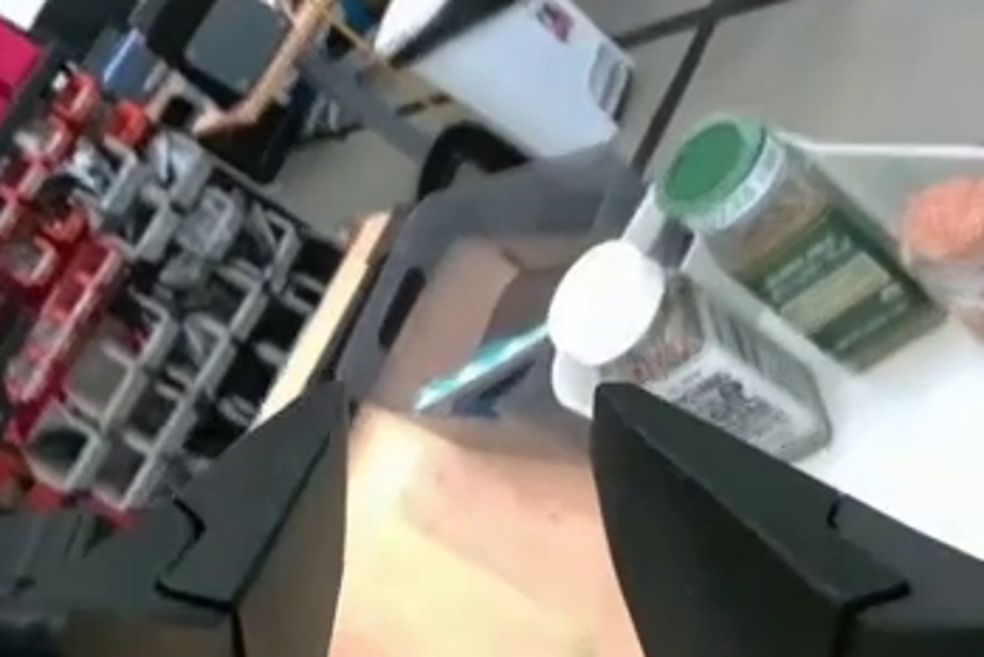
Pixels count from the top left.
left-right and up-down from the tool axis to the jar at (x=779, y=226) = Right 12.3 cm and down 4.0 cm.
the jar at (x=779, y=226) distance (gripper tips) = 23.3 cm.
